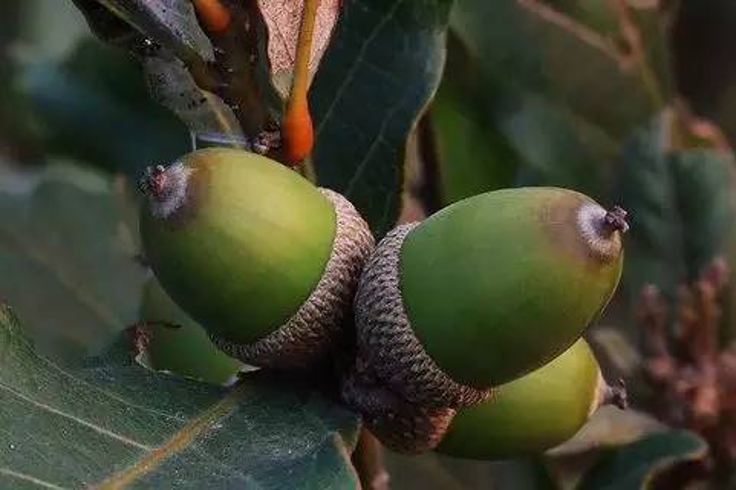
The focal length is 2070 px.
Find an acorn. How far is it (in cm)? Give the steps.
Location: (482, 291)
Opposite edges: (351, 380), (623, 218)
Apparent span = √((623 - 351)² + (380 - 218)²) = 317 px
True span ≈ 2.6 cm
Distance = focal length × true span / apparent span = 2070 × 2.6 / 317 = 17.0 cm
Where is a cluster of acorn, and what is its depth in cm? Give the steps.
Location: (403, 296)
Opposite edges: (141, 231), (586, 346)
Apparent span = √((586 - 141)² + (346 - 231)²) = 460 px
True span ≈ 3.8 cm
Distance = focal length × true span / apparent span = 2070 × 3.8 / 460 = 17.1 cm
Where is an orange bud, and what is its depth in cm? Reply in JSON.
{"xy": [297, 133], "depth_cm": 17.9}
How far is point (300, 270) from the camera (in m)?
0.174
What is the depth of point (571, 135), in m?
0.259
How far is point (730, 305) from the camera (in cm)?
24.2
